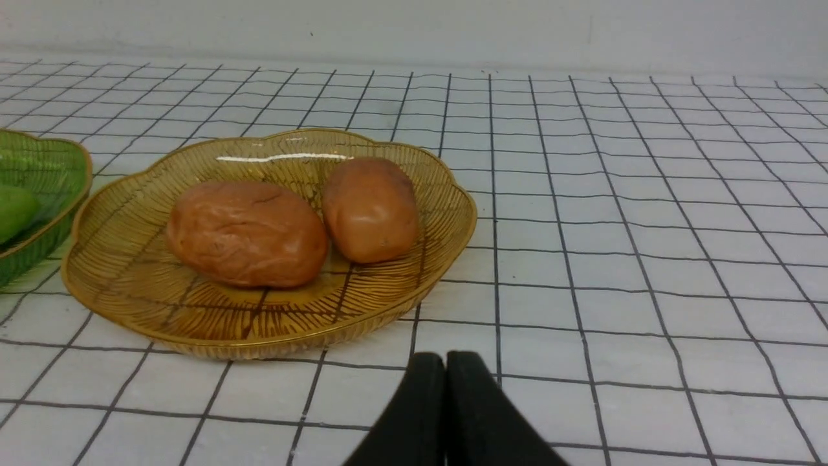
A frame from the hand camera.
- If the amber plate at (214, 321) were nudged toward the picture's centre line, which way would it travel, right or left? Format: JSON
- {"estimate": "right"}
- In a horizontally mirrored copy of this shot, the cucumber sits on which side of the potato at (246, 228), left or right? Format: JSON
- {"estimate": "right"}
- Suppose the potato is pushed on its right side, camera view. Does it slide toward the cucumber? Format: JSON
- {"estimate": "yes"}
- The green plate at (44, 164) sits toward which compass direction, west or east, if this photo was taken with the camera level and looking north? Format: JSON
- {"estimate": "west"}
